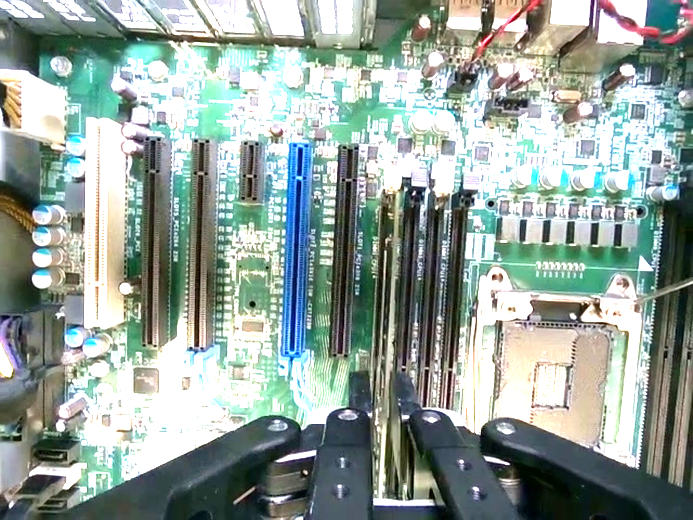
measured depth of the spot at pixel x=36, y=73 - 179 millimetres
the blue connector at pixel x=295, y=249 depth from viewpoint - 179 millimetres
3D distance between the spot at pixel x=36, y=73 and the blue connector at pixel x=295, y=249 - 134 millimetres
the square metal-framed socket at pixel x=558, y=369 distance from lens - 188 millimetres
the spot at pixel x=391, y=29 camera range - 179 millimetres
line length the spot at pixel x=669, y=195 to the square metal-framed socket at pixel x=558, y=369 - 87 millimetres
